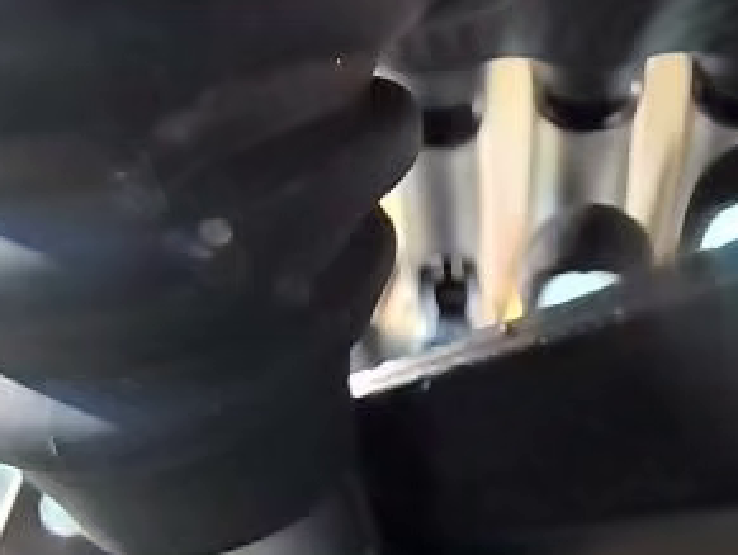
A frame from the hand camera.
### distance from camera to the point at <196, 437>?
0.081 m.

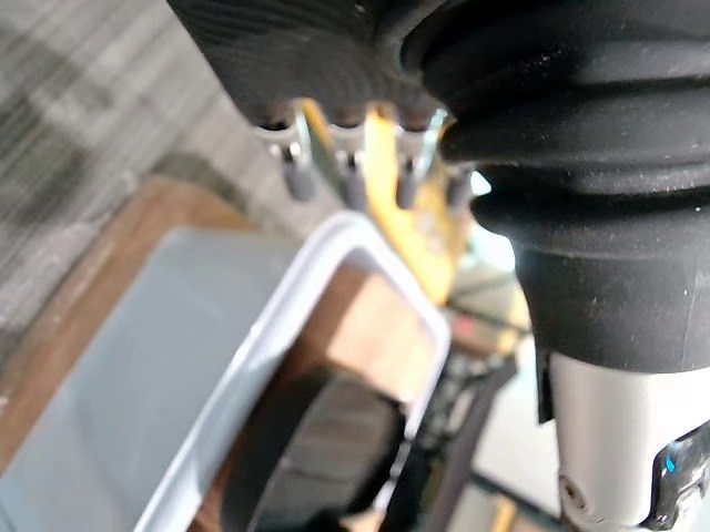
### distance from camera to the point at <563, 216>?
0.055 m.

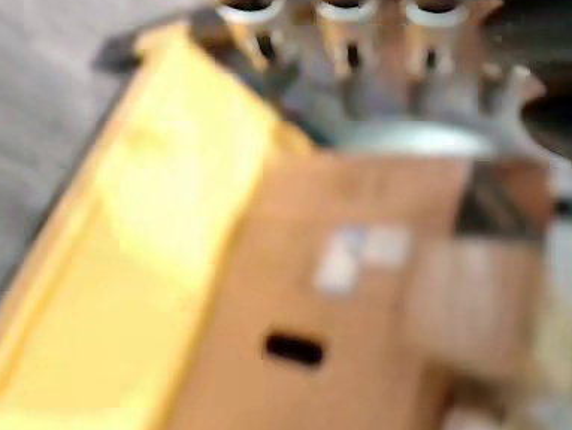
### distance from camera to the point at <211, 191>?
0.506 m.

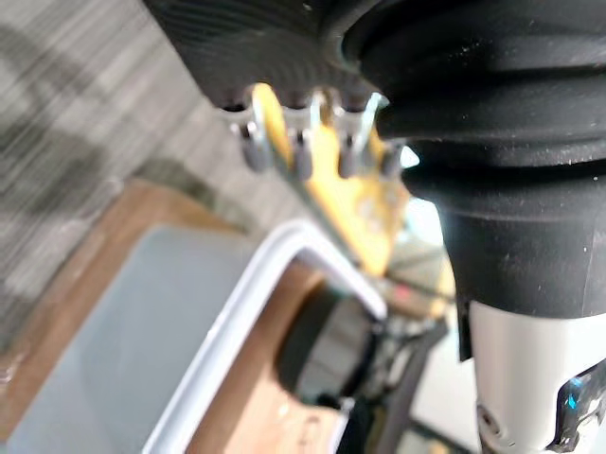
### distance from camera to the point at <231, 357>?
0.268 m.

